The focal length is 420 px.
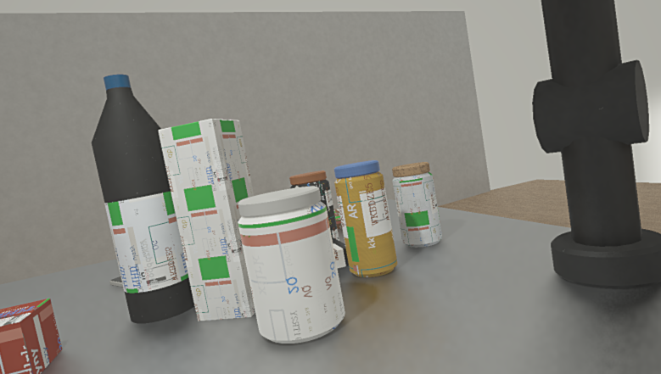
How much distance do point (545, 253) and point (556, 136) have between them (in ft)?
0.580

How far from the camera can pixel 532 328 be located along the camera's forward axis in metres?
0.347

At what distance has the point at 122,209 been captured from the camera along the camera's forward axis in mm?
503

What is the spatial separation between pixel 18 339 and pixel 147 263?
14.5cm

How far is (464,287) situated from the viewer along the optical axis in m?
0.457

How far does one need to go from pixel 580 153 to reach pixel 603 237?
3.28 inches

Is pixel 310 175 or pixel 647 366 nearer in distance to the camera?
pixel 647 366

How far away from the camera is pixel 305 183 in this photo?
705mm

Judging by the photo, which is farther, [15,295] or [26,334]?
[15,295]

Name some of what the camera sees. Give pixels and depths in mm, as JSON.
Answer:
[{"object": "bottle", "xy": [140, 207], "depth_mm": 505}, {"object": "box", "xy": [210, 213], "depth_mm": 470}, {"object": "jar", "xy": [365, 219], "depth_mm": 532}]

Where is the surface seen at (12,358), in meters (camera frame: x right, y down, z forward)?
(-0.308, 0.165, 0.400)

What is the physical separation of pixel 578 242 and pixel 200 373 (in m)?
0.385

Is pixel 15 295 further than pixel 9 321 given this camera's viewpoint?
Yes

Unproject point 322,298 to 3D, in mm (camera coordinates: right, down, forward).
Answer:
(-8, 104, 392)

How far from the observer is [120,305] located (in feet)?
2.004

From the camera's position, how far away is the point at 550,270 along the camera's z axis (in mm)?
466

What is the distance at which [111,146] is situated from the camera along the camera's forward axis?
496 millimetres

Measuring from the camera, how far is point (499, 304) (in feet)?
1.315
